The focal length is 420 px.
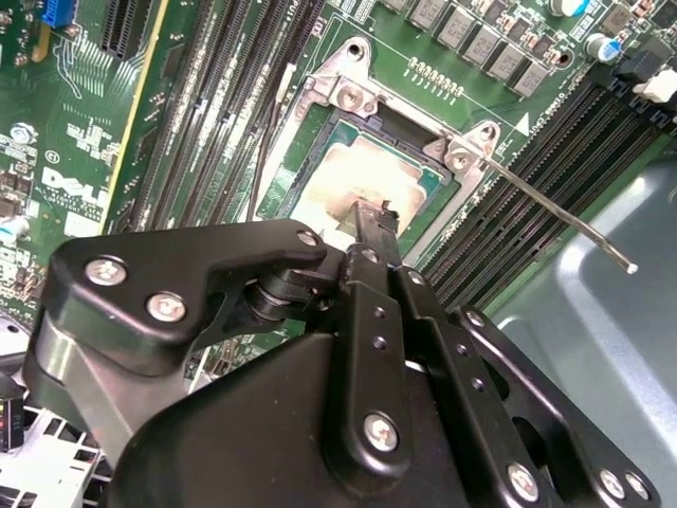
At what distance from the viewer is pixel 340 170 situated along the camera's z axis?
15.4 cm

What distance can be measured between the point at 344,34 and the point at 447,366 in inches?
4.20

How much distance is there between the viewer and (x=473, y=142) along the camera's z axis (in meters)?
0.15

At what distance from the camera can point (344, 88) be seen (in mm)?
139

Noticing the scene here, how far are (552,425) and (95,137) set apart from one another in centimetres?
17.1

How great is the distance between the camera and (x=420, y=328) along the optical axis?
0.340 feet

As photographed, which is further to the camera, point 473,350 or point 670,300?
point 670,300

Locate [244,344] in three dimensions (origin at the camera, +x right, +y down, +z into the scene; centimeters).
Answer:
(-4.8, 4.8, 21.6)

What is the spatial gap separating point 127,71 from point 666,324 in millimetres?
198

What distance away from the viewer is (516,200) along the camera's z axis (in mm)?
165

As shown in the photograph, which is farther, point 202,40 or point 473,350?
point 202,40

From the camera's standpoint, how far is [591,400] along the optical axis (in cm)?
14.4

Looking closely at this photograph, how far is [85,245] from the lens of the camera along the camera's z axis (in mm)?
72

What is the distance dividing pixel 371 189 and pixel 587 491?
0.11 metres

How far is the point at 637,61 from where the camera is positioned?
12.4 cm

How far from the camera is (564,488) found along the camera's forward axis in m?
0.08

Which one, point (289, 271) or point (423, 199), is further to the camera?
point (423, 199)

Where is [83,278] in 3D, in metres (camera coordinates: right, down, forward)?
(-0.040, 0.004, 0.066)

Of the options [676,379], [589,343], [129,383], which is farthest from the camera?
[589,343]

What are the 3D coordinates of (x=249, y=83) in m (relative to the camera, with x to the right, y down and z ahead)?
(-0.030, -0.057, 0.141)

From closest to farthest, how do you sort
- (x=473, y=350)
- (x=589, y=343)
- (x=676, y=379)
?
(x=473, y=350)
(x=676, y=379)
(x=589, y=343)

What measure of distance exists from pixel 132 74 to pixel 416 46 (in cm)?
9.6

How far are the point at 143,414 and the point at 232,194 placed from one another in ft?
0.37
